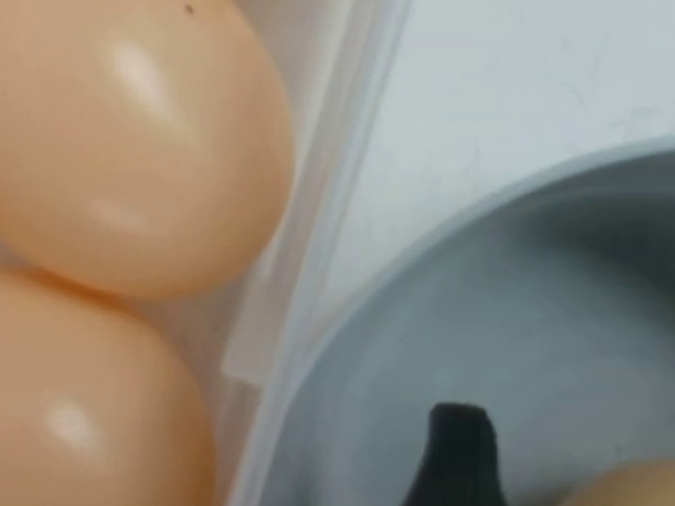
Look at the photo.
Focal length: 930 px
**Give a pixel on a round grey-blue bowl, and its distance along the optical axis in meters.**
x=632, y=301, 0.166 m

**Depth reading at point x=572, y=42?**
0.166 m

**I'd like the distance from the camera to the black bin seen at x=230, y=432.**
not found

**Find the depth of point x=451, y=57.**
0.167 m

